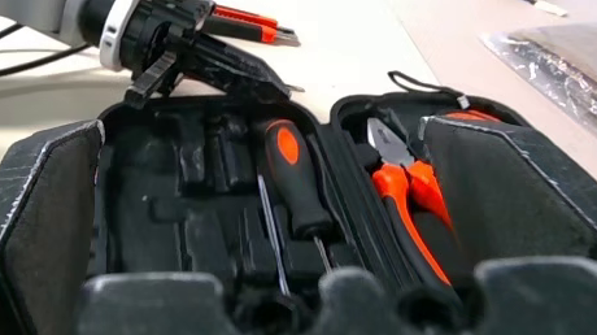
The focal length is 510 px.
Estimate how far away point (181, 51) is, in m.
0.318
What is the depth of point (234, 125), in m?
0.317
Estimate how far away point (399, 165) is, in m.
0.301
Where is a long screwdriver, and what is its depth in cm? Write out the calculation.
Location: (288, 156)
Endpoints: (284, 201), (317, 189)
Size in pixels = sqrt((317 - 284)**2 + (201 - 189)**2) = 35 px
Actual size ~ 2.0 cm
Depth = focal length * actual size / size in pixels = 510 * 2.0 / 35 = 29.1 cm
